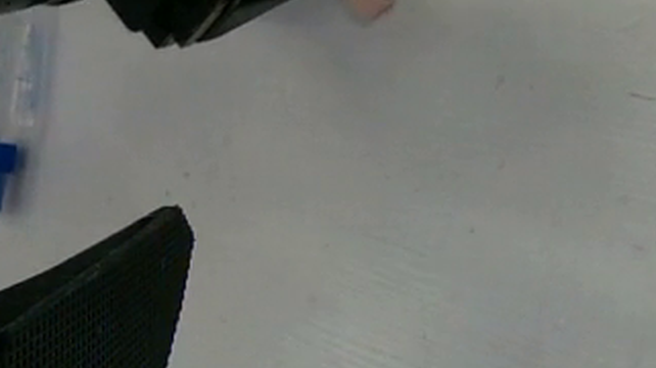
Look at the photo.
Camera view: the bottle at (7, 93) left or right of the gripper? left
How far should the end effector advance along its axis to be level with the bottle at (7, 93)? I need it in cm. 20.5 centimeters
